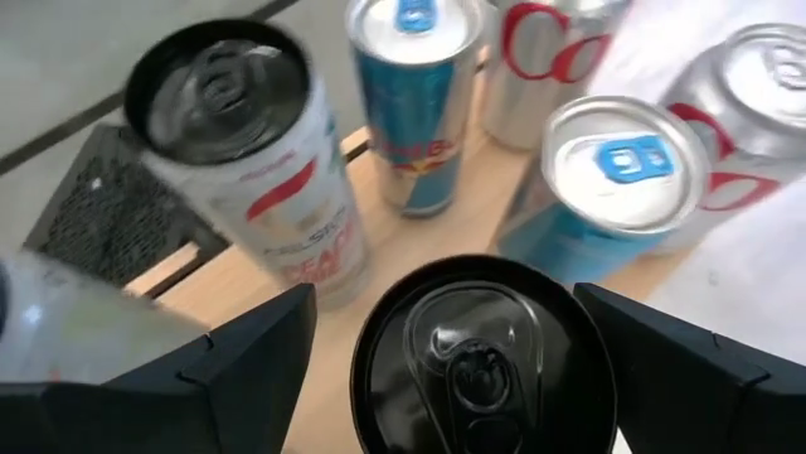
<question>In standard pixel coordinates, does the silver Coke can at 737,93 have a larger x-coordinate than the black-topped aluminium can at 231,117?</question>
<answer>yes</answer>
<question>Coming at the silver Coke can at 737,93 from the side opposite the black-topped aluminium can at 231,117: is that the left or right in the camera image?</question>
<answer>right</answer>
